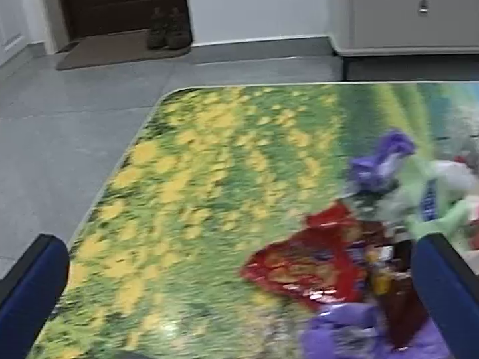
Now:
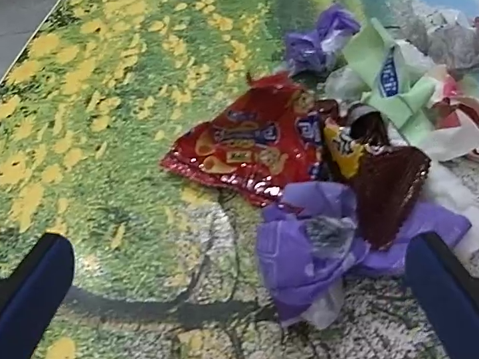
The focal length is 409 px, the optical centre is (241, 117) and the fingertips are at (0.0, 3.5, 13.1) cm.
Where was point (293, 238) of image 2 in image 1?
[324, 342]
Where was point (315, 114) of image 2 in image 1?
[361, 241]
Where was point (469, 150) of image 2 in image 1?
out of view
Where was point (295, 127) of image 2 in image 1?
[344, 251]
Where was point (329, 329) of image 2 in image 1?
out of view
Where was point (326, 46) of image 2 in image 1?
[383, 169]
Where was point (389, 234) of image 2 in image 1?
[406, 340]
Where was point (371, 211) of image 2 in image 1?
[393, 322]
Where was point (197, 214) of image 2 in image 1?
[265, 313]
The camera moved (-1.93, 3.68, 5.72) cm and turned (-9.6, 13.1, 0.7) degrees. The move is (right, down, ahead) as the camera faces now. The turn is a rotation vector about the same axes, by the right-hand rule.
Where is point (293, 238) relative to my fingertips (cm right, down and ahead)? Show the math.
In image 1: (324, 342)
Lens distortion: too large to triangulate
Depth ≈ 14.6 cm
Right of the camera ≈ 2.0 cm
Down from the camera ≈ 4.5 cm
From the fingertips = (right, down, depth) − fingertips = (2.0, 4.5, 14.6) − (0.0, 3.5, 13.1) = (2.0, 1.0, 1.5) cm
Between the fingers? maybe
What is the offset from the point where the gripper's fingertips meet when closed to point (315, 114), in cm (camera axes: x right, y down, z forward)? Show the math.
In image 1: (361, 241)
Lens distortion: too large to triangulate
Depth ≈ 20.1 cm
Right of the camera = (x − centre x) × depth / focal length = (315 − 241) × 20.1 / 409 = 3.6 cm
Down from the camera = (y − centre y) × depth / focal length = (114 − 117) × 20.1 / 409 = -0.1 cm
From the fingertips = (right, down, depth) − fingertips = (3.6, -0.1, 20.1) − (0.0, 3.5, 13.1) = (3.6, -3.6, 7.0) cm
Between the fingers? no
